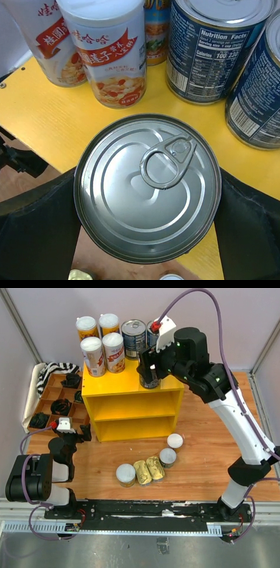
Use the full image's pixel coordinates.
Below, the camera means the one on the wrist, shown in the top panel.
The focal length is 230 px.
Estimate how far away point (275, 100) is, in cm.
17.6
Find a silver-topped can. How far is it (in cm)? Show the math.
Location: (148, 187)
Edges: (113, 256), (181, 122)
Size in the image = √((181 − 113)² + (256 − 122)²) = 150 px
True size ≈ 7.1 cm
Distance = focal length × true size / size in the image = 230 × 7.1 / 150 = 10.9 cm
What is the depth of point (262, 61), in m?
0.169
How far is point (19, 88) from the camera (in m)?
0.271
